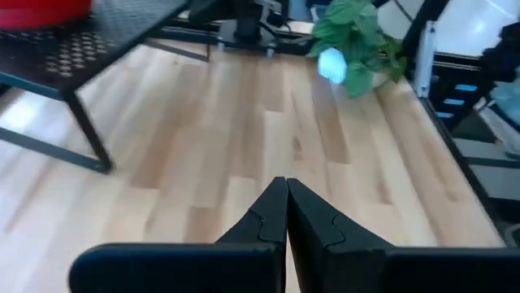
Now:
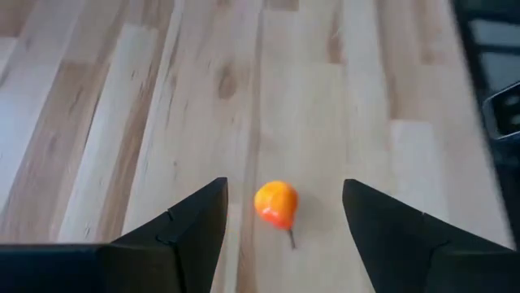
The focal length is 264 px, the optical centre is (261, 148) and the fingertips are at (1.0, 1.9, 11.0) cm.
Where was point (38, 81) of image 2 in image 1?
[176, 224]
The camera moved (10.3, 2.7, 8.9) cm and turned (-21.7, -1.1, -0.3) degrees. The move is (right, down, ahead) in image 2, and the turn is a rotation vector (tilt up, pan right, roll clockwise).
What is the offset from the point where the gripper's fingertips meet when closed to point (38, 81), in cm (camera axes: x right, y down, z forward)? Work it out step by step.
Same point in image 1: (176, 224)
Lens distortion: small
Corrected for the turn = (176, 224) rotated by (21.7, 1.1, 0.3) degrees = (184, 121)
Shift in x = 184 − 38 = 146 px
Pixels from centre = 184 − 261 = -77 px
Depth = (focal length × move right − pixels from centre × move ahead) / shift = (264 × 10.3 − (-77) × 8.9) / 146 = (2719.2 − (-685.3)) / 146 = 3404.5 / 146 = 23.3 cm
Right of the camera ≈ -20.0 cm
Down from the camera ≈ -6.0 cm
Offset = (right, down, depth) − fingertips = (-20.0, -6.0, 23.3) − (1.0, 1.9, 11.0) = (-21.0, -7.9, 12.3) cm
Between the fingers? no
